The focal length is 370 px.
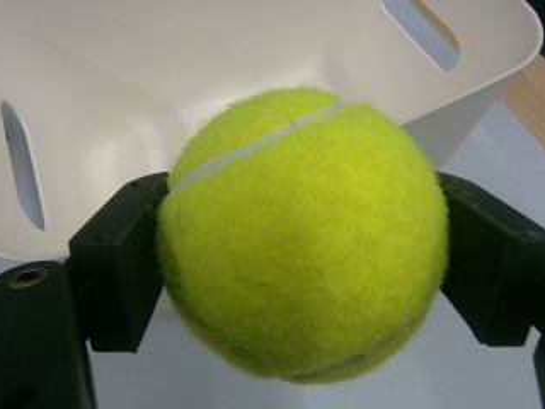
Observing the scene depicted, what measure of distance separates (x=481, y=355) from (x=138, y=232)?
0.825 ft

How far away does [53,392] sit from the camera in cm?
4.6

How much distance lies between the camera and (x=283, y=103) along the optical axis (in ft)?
0.268

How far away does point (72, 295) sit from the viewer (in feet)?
0.210

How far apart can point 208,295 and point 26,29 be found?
0.233m

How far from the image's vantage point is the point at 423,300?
7.7cm

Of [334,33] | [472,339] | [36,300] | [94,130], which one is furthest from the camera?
[334,33]

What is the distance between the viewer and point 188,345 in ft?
0.808

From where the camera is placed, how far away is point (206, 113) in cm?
32.9

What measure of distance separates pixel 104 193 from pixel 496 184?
31.4cm

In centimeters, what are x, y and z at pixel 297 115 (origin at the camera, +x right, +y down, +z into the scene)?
(0.5, -1.9, 7.9)

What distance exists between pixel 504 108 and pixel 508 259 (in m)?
0.329

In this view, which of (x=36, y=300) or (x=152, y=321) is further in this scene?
(x=152, y=321)

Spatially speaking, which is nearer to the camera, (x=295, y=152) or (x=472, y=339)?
(x=295, y=152)

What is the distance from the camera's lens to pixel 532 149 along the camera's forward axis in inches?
12.48

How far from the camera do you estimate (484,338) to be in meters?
0.079

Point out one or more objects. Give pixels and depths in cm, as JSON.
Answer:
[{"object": "yellow tennis ball", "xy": [304, 234], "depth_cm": 6.9}, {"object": "white bin", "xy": [121, 103], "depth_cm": 29.3}]

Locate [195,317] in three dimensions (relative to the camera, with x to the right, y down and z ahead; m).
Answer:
(-0.017, 0.024, 0.080)
